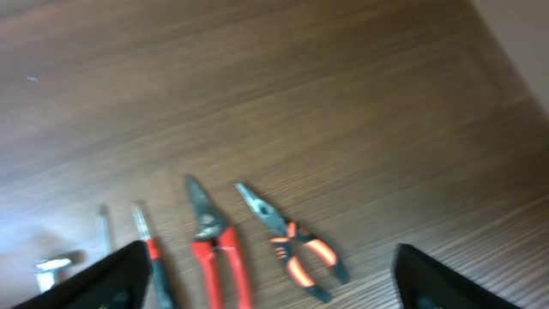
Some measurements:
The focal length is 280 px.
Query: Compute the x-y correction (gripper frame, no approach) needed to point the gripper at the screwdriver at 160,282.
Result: 0.121m to the left / 0.181m down
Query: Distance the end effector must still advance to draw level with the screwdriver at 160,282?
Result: 0.142m
